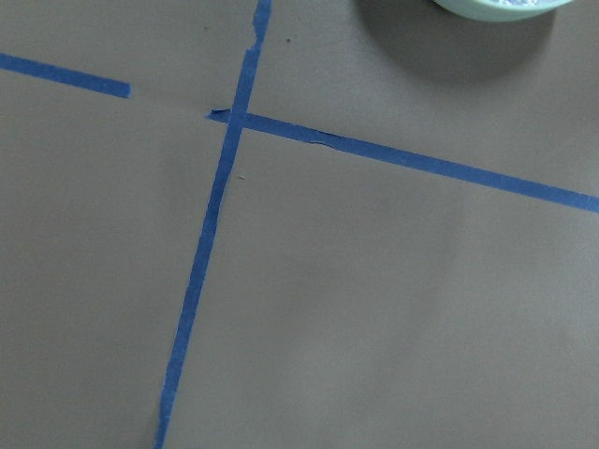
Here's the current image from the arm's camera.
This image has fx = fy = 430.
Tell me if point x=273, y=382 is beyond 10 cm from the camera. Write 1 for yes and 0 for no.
1
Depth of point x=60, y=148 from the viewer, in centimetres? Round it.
28 cm
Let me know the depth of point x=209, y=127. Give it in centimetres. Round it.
28 cm
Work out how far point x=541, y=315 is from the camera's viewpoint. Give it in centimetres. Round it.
29 cm
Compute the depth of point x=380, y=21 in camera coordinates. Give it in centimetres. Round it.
29 cm
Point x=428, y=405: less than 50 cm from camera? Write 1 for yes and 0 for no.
1
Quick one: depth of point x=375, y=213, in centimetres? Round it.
29 cm
